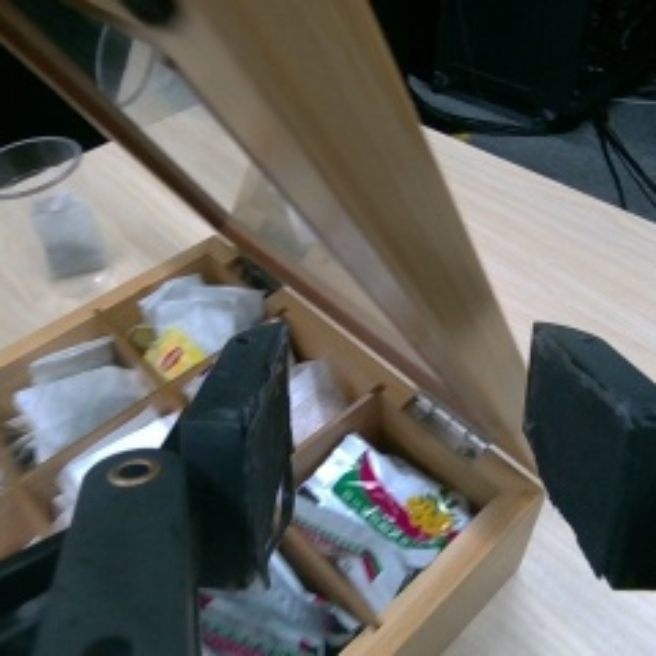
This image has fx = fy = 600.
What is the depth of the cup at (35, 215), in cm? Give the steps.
True span ≈ 9.5 cm
Opposite edges: (16, 142), (52, 280)
Span in the image = √((52 − 16)² + (280 − 142)²) = 143 px
Depth = focal length × true span / span in the image = 600 × 9.5 / 143 = 39.9 cm
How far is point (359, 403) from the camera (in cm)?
25.5
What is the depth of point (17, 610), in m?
0.061
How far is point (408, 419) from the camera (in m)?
0.254
